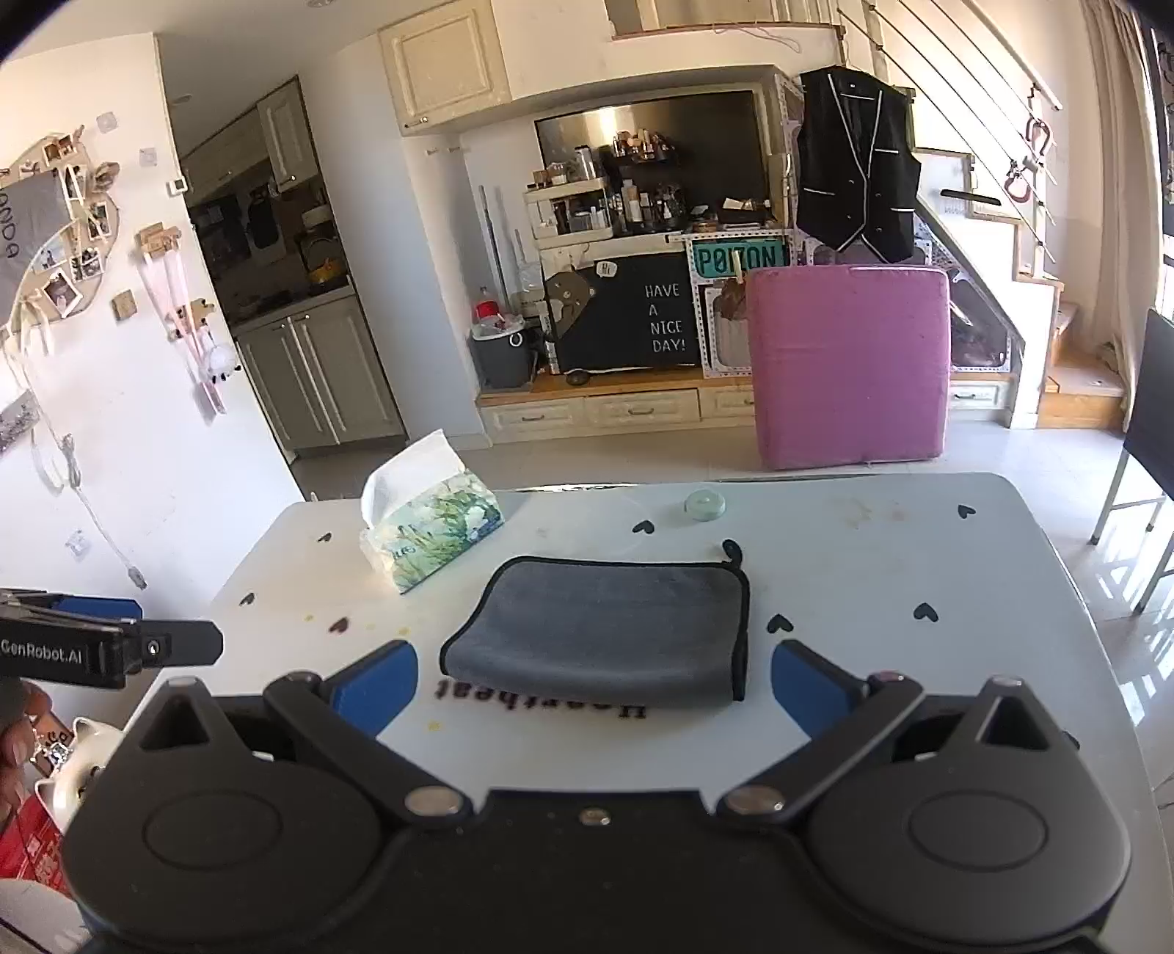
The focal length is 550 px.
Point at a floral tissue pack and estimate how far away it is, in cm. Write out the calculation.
Location: (425, 508)
Edge pixels: (386, 463), (453, 558)
Size in pixels = sqrt((453 - 386)^2 + (558 - 463)^2) = 116 px
Physical size: about 14.8 cm
Depth = focal length * physical size / size in pixels = 550 * 14.8 / 116 = 70.2 cm
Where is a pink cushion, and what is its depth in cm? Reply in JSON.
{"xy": [850, 346], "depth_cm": 166.1}
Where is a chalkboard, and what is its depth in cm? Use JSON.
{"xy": [637, 319], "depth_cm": 208.6}
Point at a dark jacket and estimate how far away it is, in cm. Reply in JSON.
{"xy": [858, 166], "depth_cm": 140.8}
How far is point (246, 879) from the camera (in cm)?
3.7
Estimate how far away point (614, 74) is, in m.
1.415
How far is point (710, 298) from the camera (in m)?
1.894
